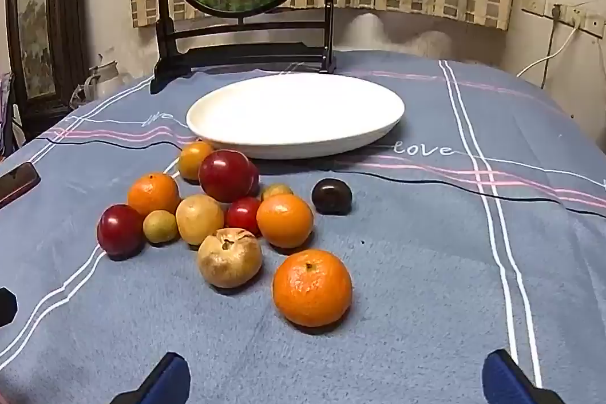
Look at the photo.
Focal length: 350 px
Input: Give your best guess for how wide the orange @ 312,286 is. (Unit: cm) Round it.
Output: 4
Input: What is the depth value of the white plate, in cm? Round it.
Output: 42
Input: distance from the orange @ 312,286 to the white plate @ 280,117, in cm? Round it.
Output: 31
